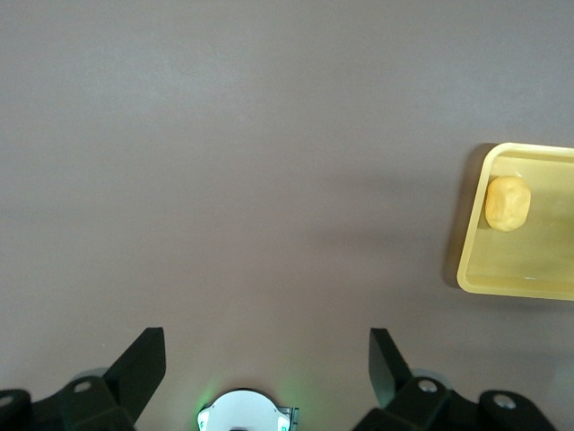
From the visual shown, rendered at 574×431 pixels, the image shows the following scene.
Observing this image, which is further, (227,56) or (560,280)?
(560,280)

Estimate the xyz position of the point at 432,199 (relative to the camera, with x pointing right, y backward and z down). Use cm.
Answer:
(24.2, -58.7, -3.3)

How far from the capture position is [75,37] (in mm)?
526

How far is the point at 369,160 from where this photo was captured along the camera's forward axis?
57.1 centimetres

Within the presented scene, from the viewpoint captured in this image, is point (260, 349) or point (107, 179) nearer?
point (107, 179)

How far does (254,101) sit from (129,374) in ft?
1.62

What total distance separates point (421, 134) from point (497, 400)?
0.52 meters

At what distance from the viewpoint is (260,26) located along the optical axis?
20.47 inches

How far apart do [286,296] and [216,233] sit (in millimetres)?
171

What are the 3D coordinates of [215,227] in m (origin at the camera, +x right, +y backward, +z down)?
(-0.129, -0.605, 0.014)

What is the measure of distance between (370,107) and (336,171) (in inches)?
4.45

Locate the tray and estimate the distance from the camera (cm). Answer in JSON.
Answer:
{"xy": [467, 269], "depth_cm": 61.9}

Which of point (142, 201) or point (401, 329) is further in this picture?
point (401, 329)

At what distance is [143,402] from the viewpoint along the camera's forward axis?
0.13m

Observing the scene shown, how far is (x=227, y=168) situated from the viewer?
22.74 inches

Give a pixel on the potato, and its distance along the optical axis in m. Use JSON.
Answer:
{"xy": [508, 203], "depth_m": 0.548}

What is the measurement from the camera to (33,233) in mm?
613

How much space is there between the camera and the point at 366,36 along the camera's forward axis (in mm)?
522

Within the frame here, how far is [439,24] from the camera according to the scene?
1.693ft
